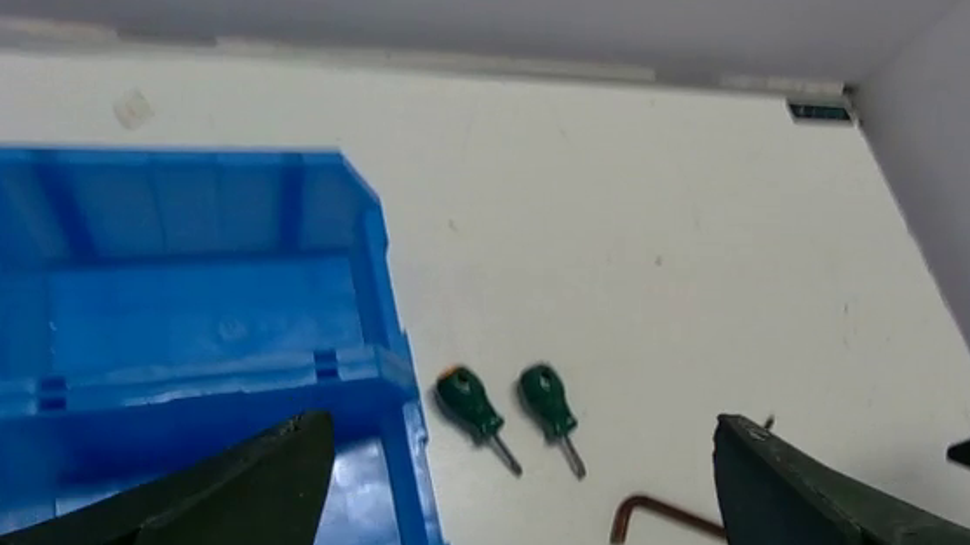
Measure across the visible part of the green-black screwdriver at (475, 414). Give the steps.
Physical span ≈ 9.9 cm
Endpoints: (446, 370), (515, 475)
Apparent span = √((515 − 446)² + (475 − 370)²) = 126 px
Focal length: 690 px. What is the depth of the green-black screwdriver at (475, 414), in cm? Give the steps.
Distance from the camera = focal length × physical span ÷ apparent span = 690 × 9.9 ÷ 126 = 54.2 cm
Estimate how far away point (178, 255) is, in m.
0.50
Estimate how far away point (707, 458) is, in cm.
60.6
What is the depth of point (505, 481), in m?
0.53
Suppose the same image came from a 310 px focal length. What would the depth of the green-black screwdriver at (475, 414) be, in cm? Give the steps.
Distance from the camera = focal length × physical span ÷ apparent span = 310 × 9.9 ÷ 126 = 24.4 cm
